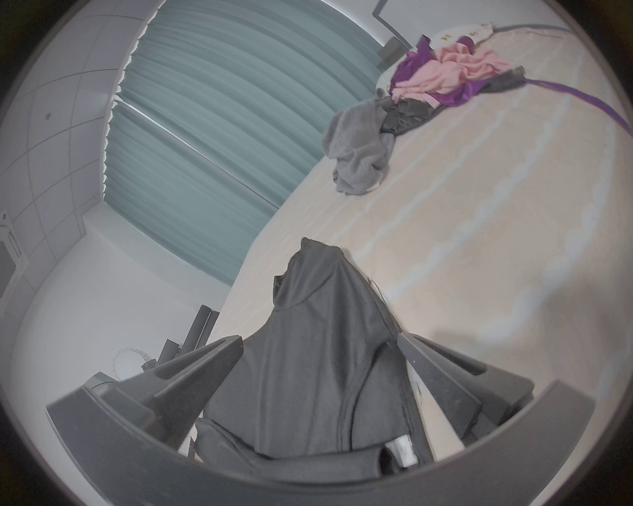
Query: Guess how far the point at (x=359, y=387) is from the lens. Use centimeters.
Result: Depth: 11.6 cm.
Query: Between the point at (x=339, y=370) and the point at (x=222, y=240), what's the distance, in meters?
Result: Roughly 2.137 m in a straight line.
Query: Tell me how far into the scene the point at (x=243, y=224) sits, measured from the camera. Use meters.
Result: Its depth is about 1.776 m.
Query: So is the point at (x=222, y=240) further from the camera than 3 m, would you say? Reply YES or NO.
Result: NO
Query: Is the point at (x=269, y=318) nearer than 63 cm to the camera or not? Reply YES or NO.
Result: YES
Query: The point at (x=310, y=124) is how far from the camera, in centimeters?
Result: The point at (x=310, y=124) sits about 119.7 cm away.
